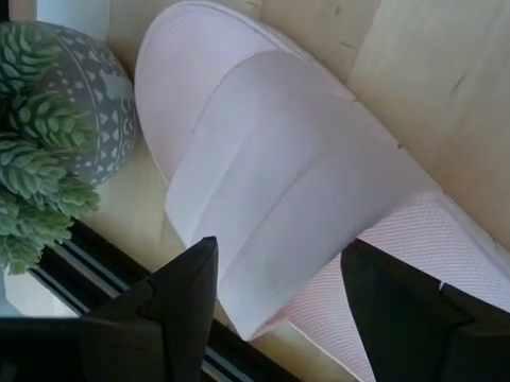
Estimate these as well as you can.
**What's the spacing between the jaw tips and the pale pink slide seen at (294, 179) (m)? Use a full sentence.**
Distance from the claw tips to the pale pink slide seen at (294, 179) is estimated at 0.026 m.

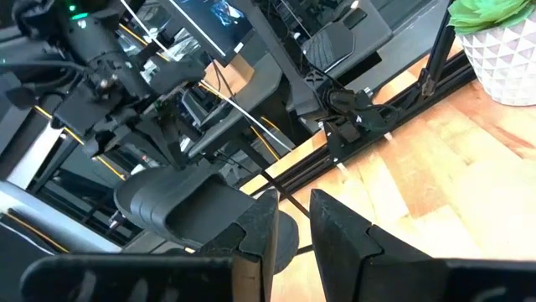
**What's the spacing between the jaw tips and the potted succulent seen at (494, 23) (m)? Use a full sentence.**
Distance from the claw tips to the potted succulent seen at (494, 23) is estimated at 0.360 m.

